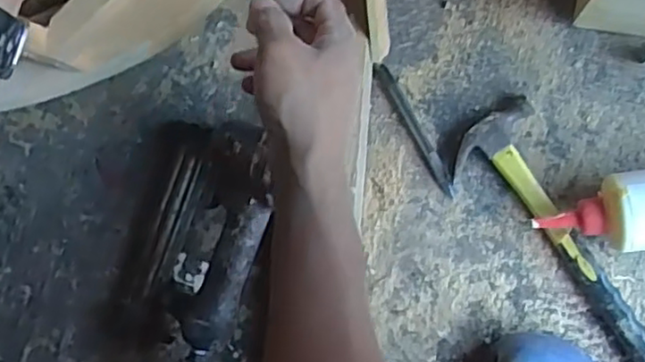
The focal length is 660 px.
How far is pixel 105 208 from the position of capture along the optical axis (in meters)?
0.660

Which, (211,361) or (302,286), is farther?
(211,361)

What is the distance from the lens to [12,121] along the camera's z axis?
68.7 cm

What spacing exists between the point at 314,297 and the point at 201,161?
0.290 metres

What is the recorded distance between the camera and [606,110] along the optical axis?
0.573 meters

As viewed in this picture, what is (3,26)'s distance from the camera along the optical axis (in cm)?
24.1

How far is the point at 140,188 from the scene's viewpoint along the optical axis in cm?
65.9

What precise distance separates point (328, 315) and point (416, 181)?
27.2cm

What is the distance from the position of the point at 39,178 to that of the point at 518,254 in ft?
1.552

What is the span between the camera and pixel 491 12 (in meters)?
0.598

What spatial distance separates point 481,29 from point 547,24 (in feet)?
0.195

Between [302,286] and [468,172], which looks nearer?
[302,286]

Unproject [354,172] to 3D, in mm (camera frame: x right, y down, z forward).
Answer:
(28, -7, 577)

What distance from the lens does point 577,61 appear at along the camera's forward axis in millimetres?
580

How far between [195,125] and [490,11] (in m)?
0.295

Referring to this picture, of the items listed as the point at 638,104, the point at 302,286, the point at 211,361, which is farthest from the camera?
the point at 211,361

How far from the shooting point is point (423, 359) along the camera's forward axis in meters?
0.596

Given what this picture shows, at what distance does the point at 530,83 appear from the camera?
58.7cm

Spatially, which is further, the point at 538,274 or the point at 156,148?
the point at 156,148

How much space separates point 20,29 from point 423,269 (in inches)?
16.88

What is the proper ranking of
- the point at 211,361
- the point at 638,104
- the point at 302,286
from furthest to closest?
the point at 211,361 → the point at 638,104 → the point at 302,286

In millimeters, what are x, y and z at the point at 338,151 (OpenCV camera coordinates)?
(9, -17, 382)

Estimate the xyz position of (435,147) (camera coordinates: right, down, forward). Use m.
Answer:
(0.104, -0.030, 0.598)
